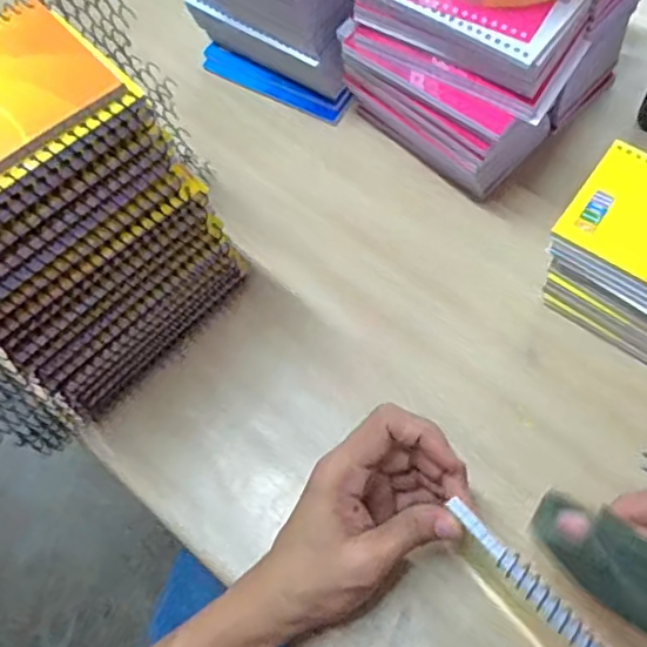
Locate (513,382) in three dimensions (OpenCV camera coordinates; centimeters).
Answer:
(12.9, 3.9, 44.9)

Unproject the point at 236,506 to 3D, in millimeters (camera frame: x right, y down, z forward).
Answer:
(-53, 114, 440)

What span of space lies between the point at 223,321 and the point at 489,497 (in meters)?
0.216

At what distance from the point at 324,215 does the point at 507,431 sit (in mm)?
211

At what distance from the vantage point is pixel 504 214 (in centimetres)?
51.3

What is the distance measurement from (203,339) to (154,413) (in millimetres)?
59

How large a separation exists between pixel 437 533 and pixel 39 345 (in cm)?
23.7

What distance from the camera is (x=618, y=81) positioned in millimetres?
539

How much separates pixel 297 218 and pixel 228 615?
0.909ft

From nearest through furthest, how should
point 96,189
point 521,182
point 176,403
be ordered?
point 96,189, point 176,403, point 521,182

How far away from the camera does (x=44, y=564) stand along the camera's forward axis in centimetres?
148.8

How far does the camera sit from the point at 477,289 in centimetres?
48.5

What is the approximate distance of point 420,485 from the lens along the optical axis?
1.268 feet

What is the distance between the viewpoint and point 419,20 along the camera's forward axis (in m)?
0.416

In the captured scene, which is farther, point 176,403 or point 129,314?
point 176,403

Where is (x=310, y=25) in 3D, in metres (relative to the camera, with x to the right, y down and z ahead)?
(-0.009, -0.218, 0.483)

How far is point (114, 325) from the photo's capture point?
1.381 feet

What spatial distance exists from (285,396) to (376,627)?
0.492 ft

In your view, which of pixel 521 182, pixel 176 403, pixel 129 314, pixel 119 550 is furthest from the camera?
pixel 119 550

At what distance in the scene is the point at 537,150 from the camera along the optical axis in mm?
524

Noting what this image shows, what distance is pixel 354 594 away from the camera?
0.353 meters

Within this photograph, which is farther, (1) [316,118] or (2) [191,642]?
(1) [316,118]
